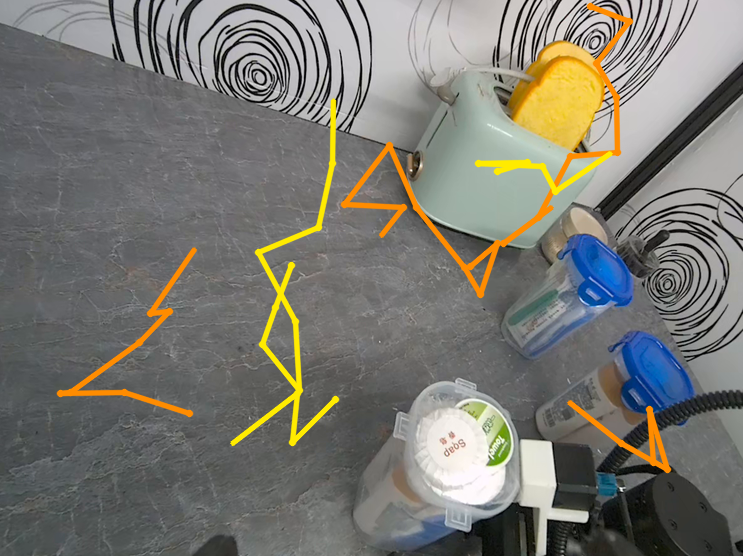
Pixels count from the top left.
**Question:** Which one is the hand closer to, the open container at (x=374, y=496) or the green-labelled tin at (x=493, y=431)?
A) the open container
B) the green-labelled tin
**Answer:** B

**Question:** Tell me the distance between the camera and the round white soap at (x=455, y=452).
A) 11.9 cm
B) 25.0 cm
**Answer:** B

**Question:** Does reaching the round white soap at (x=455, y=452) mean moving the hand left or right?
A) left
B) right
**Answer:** B

